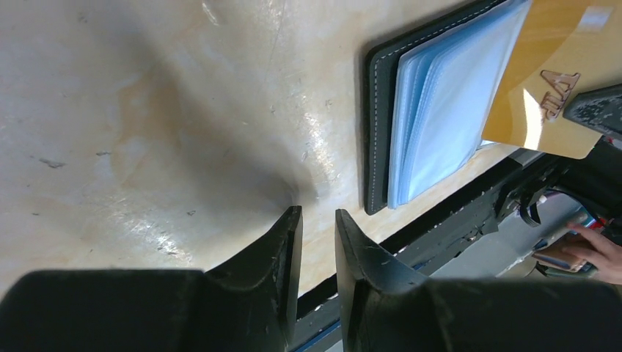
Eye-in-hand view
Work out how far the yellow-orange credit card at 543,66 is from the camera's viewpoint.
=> about 15.0cm
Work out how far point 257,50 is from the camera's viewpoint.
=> about 9.1cm
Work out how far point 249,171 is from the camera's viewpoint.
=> about 12.1cm
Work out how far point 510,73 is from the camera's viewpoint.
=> about 15.8cm
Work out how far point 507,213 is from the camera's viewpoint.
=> about 34.2cm
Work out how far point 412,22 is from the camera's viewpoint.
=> about 11.4cm
